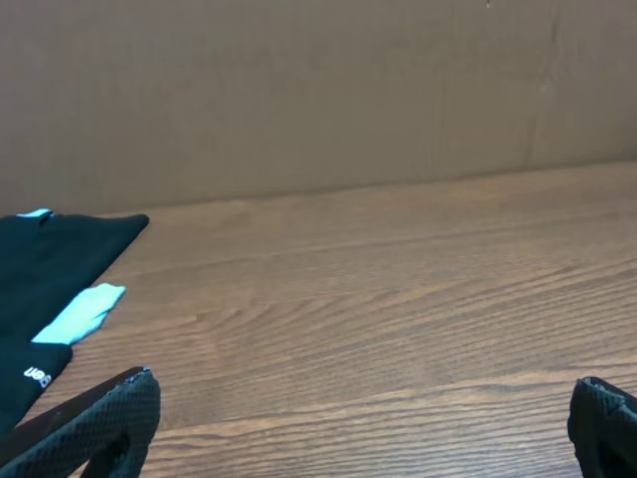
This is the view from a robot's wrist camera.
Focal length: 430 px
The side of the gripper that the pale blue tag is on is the left.
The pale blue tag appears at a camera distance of 0.389 m.
